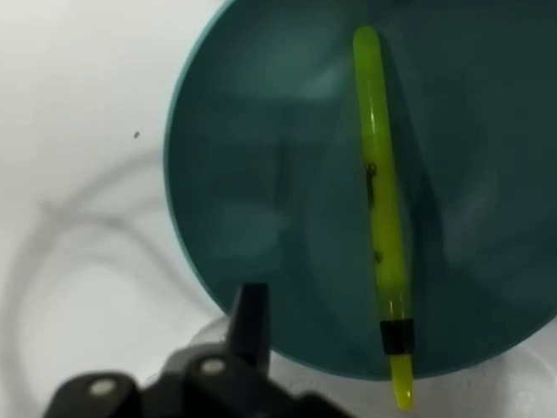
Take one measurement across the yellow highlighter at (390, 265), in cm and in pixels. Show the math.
Actual size ≈ 16.8 cm
Endpoints: (366, 26), (405, 409)
Apparent size = sqrt((405 - 366)^2 + (409 - 26)^2) = 385 px
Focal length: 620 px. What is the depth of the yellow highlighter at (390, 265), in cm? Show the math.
Depth = focal length * actual size / apparent size = 620 * 16.8 / 385 = 27.1 cm
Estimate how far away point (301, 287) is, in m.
0.286
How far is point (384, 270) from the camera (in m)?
0.269
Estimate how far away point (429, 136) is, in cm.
28.6
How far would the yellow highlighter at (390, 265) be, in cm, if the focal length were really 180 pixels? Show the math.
Depth = focal length * actual size / apparent size = 180 * 16.8 / 385 = 7.9 cm
